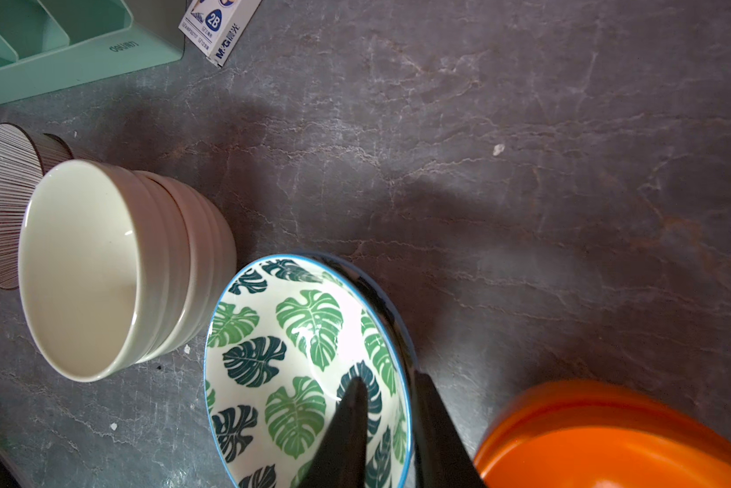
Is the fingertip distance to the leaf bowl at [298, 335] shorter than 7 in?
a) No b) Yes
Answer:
b
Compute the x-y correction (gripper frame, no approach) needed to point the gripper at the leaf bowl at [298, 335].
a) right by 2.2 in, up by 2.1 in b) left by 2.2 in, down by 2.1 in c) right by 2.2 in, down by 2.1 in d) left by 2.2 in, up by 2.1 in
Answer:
b
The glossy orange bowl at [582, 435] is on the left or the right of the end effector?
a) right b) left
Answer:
a
